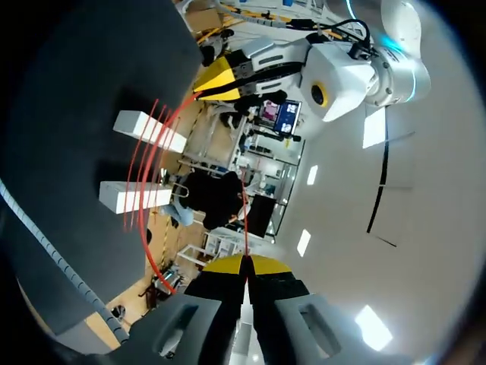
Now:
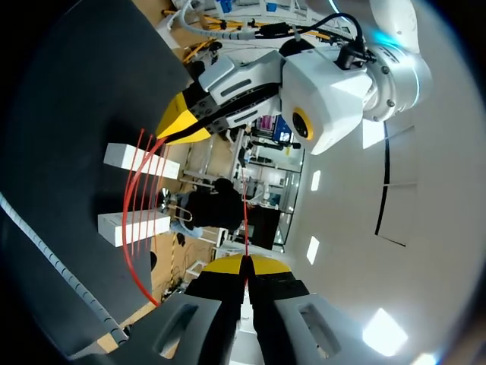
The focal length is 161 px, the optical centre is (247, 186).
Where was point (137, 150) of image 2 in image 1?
[149, 118]
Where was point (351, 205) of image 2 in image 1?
[346, 202]
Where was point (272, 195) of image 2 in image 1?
[268, 186]
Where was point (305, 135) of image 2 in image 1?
[320, 103]
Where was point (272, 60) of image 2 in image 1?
[301, 44]
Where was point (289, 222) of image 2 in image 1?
[282, 214]
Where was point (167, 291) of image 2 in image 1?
[157, 273]
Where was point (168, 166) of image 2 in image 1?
[175, 139]
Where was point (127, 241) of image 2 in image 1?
[128, 209]
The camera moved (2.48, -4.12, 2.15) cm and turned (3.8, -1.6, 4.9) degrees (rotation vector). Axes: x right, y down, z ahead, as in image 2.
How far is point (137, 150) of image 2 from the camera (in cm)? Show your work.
Match in image 1: (149, 118)
Lens distortion: too large to triangulate
Estimated depth: about 34.6 cm
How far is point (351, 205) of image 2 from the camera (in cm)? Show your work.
Match in image 1: (346, 202)
Lens distortion: too large to triangulate
Estimated depth: about 221.9 cm
